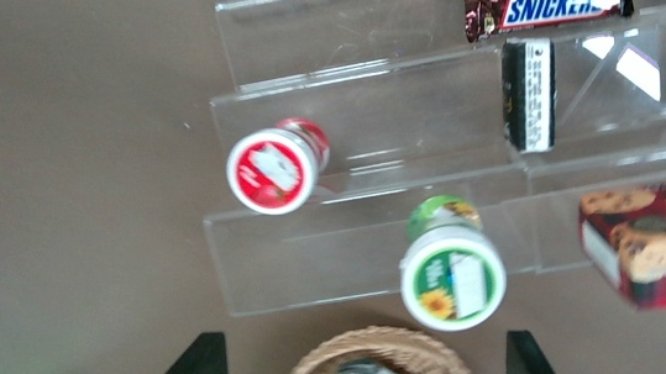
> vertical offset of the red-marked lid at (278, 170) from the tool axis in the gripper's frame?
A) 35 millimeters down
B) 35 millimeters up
B
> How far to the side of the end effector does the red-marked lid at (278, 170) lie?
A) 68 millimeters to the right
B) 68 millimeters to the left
B
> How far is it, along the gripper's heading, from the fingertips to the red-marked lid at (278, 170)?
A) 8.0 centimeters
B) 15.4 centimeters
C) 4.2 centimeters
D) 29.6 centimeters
B
